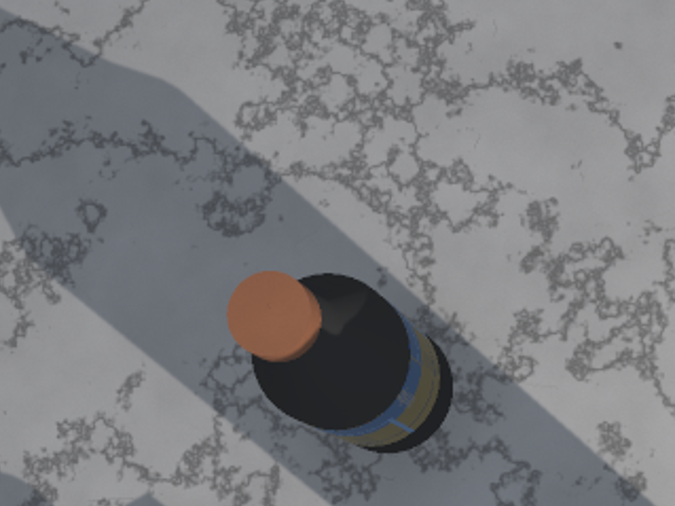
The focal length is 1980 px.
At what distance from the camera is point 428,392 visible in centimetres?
84.7

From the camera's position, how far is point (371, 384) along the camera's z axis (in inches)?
30.05

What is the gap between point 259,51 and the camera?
95.7 centimetres

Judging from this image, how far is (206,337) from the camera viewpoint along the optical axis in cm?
93.6

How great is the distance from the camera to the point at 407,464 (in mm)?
906

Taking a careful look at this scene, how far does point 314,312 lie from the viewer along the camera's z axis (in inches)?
27.33

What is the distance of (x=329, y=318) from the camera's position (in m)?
0.719
